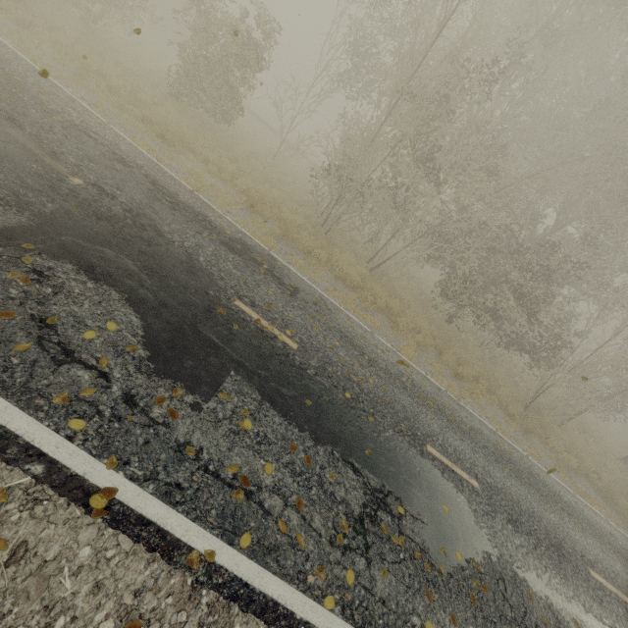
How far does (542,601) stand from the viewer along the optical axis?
17.7ft

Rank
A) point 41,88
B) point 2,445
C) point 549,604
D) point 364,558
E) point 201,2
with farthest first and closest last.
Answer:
1. point 201,2
2. point 41,88
3. point 549,604
4. point 364,558
5. point 2,445

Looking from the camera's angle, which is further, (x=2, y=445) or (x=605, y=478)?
(x=605, y=478)

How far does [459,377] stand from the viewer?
12.3 metres

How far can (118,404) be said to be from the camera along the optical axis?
11.2 ft

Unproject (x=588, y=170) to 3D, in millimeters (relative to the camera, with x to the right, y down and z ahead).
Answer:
(10693, -5605, 12242)

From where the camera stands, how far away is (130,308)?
173 inches

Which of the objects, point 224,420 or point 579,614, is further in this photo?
point 579,614

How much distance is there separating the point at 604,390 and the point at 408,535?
2362 cm

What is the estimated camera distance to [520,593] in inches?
205

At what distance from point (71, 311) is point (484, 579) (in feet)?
23.3

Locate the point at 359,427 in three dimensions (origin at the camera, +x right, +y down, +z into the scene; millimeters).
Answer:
(826, 2051, 5684)

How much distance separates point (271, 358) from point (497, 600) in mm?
5087

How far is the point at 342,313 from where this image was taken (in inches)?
368

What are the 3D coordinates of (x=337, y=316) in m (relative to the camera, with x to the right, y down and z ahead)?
(0.65, 0.07, 8.82)

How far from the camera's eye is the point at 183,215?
24.1ft

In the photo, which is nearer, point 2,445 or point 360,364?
point 2,445

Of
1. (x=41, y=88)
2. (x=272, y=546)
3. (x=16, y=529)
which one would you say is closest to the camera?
(x=16, y=529)

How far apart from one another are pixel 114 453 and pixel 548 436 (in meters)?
16.7

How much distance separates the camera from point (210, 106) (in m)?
14.9

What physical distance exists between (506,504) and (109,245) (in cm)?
945

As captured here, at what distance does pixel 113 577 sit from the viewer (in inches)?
102

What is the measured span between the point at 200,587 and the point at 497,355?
20580mm
